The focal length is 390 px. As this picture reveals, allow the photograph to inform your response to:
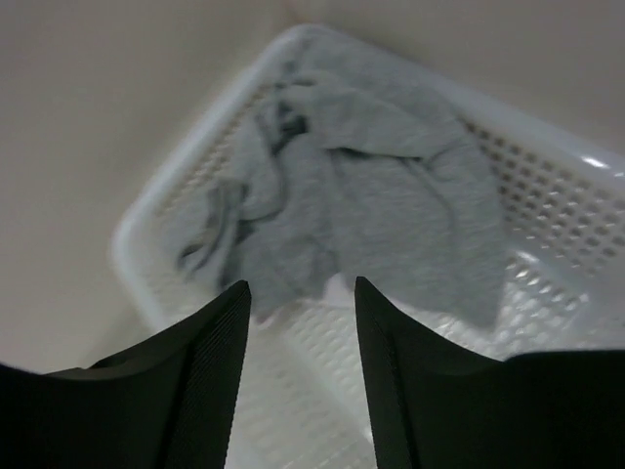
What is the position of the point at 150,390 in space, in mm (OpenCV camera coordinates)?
(-26, 25, 62)

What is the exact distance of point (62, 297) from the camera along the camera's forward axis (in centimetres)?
34.3

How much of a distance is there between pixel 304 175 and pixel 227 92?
0.343 ft

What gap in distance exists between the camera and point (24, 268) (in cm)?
30.2

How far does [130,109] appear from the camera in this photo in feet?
0.937

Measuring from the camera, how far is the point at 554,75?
0.188 m

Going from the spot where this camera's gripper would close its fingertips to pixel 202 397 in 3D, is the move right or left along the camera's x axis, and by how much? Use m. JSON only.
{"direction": "left", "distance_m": 0.021}

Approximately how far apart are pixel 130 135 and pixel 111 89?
1.51 inches

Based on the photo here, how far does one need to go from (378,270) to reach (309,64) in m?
0.174

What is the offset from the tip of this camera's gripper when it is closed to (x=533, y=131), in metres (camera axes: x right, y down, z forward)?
(0.126, -0.078, 0.061)

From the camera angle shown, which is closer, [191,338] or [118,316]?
[191,338]

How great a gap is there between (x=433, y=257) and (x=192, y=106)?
22.8cm

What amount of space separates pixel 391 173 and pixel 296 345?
0.555 feet

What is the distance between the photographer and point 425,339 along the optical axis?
0.287 ft

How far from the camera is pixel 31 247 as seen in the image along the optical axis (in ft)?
0.970

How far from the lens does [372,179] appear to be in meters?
0.274

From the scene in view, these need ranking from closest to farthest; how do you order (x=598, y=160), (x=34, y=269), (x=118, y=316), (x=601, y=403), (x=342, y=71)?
(x=601, y=403) → (x=598, y=160) → (x=342, y=71) → (x=34, y=269) → (x=118, y=316)

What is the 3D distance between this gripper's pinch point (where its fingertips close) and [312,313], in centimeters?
18.7

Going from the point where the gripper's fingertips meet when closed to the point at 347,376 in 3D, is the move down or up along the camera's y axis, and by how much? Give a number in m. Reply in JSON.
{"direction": "down", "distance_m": 0.091}

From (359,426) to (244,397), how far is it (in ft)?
0.361

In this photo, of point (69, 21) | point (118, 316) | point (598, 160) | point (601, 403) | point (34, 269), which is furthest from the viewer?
point (118, 316)

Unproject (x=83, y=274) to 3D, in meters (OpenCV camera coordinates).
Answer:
(-0.208, 0.033, 0.344)

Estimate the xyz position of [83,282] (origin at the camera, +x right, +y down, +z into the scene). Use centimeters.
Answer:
(-21.1, 4.1, 34.9)

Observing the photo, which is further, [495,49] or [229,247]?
[229,247]

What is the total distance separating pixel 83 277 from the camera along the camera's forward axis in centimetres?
34.5

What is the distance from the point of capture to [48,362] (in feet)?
1.234

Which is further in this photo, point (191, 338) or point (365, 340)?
point (365, 340)
